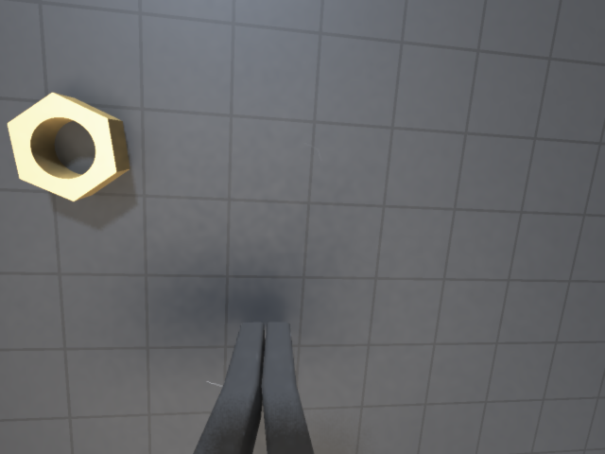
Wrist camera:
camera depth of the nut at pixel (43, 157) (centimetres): 11.1
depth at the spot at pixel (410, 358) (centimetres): 15.2
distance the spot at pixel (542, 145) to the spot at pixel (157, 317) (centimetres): 15.2
